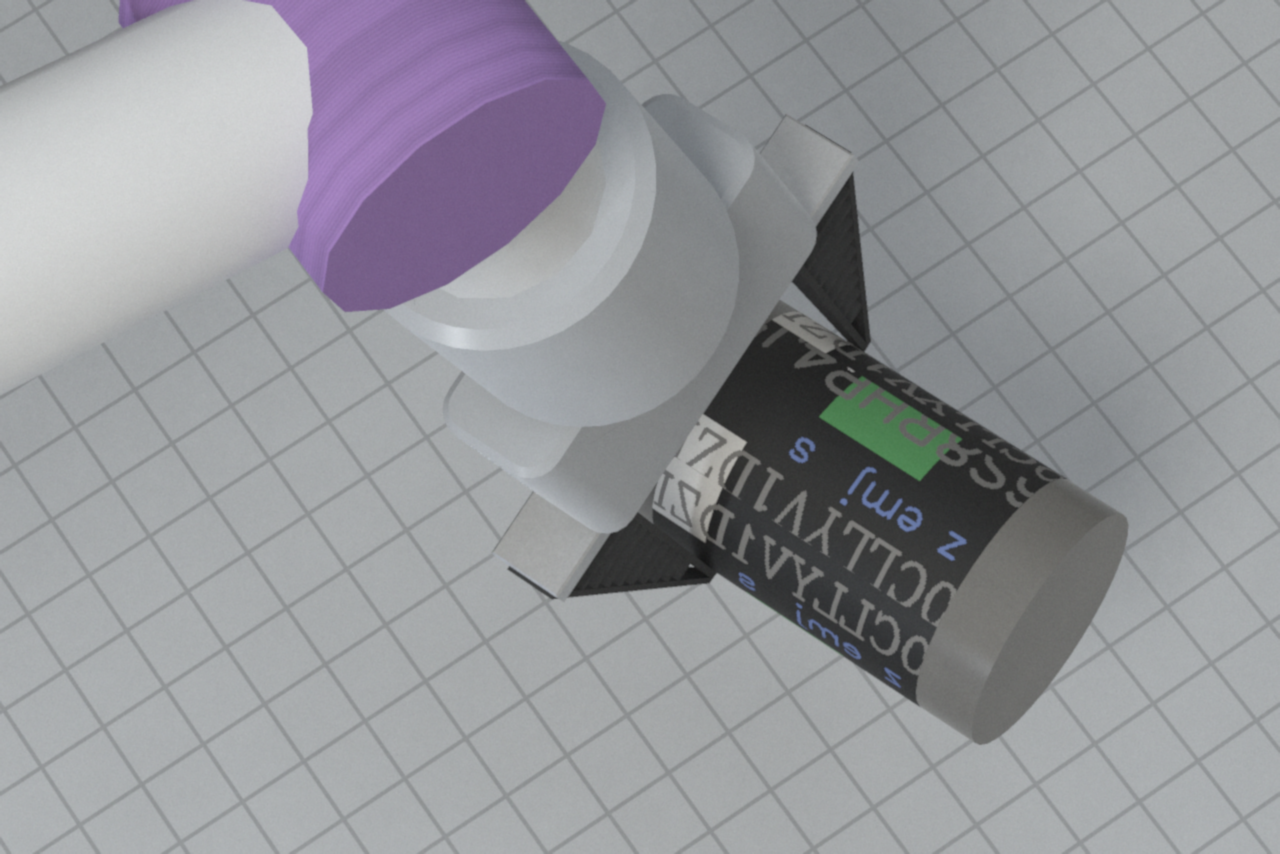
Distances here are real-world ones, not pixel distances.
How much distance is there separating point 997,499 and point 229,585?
0.976 ft

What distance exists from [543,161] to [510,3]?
1.08 inches

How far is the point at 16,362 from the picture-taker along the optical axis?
579 mm

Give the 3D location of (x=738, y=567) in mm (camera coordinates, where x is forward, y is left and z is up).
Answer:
(881, -22, -31)

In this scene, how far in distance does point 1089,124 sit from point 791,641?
0.178 metres

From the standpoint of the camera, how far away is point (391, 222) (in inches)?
23.76

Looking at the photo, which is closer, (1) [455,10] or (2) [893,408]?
(1) [455,10]

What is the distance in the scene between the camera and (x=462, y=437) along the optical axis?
2.468 ft

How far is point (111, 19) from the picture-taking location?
1.147 m

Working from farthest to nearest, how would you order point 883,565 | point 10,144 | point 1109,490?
1. point 1109,490
2. point 883,565
3. point 10,144

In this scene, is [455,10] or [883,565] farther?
[883,565]

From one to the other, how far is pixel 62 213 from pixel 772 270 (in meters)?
0.239

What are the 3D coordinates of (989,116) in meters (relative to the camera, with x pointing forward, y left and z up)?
(1.129, -0.100, 0.089)

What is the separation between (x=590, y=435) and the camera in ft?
2.470

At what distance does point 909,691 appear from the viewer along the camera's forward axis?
0.869 metres

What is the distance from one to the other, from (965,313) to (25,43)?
0.935 ft

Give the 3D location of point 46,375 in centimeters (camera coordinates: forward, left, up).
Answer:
(110.7, 16.7, 1.5)

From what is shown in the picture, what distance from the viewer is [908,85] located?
1.133 m

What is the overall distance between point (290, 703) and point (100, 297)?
0.497m

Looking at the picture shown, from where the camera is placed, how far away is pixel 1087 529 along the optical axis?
2.803 feet

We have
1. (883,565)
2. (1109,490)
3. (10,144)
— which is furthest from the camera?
(1109,490)

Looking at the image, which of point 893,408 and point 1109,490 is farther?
point 1109,490

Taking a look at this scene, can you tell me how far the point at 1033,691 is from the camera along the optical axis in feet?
2.922
